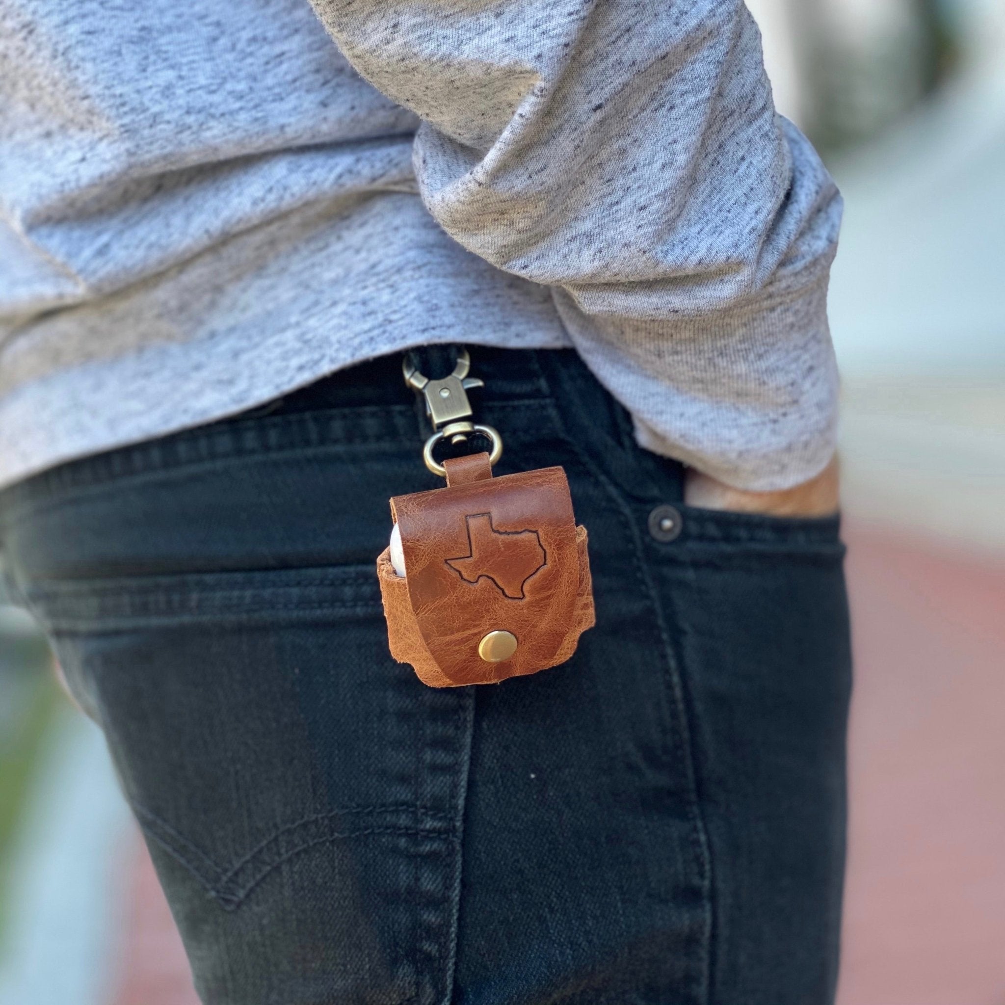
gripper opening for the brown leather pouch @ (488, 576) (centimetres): 7.0
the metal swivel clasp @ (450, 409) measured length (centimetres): 4.3
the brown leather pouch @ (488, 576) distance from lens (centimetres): 44.5
